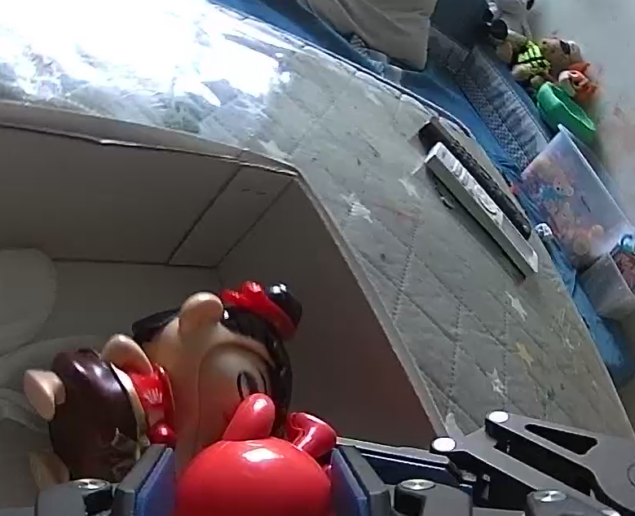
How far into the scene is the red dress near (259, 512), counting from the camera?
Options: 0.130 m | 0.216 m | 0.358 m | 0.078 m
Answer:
0.130 m
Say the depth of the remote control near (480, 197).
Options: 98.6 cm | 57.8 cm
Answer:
57.8 cm
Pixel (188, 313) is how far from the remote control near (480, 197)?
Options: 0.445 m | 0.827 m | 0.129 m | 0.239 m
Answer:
0.445 m
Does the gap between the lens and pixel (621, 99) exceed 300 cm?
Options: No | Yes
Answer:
No
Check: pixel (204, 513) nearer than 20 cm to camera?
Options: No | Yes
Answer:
Yes
